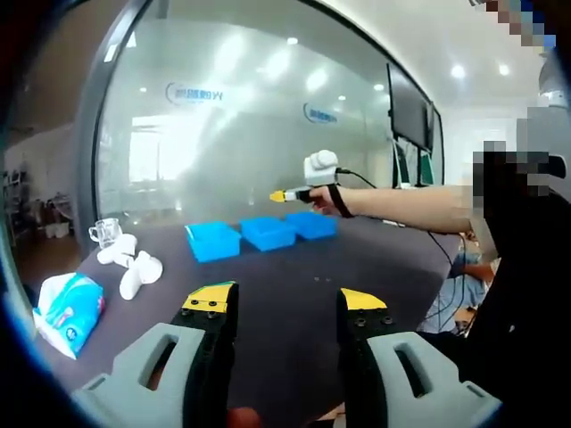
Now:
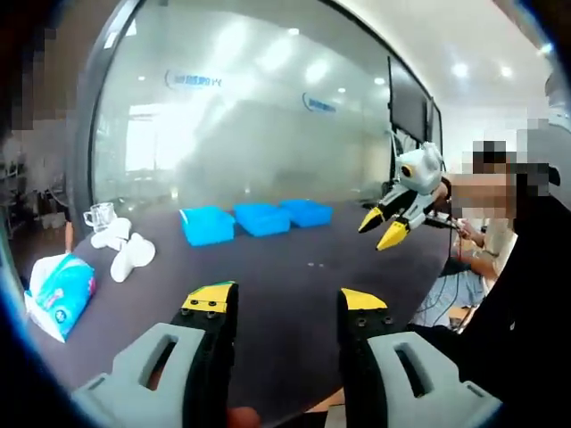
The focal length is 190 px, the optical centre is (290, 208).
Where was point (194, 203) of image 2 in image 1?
[198, 218]
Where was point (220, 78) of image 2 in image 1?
[221, 91]
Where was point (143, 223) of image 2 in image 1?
[149, 238]
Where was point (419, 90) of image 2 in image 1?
[419, 95]
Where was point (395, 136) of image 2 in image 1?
[397, 144]
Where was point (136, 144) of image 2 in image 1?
[139, 158]
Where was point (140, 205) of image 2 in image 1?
[145, 218]
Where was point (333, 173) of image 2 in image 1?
hidden
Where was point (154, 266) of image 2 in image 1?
[162, 283]
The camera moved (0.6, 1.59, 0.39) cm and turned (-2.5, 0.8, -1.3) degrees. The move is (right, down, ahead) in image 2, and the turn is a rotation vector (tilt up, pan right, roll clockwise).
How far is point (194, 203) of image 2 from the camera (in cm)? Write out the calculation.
Match in image 1: (198, 218)
Lens distortion: too large to triangulate
Estimated depth: about 66.5 cm
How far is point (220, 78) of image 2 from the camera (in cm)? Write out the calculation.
Match in image 1: (221, 91)
Lens distortion: too large to triangulate
Estimated depth: about 59.4 cm
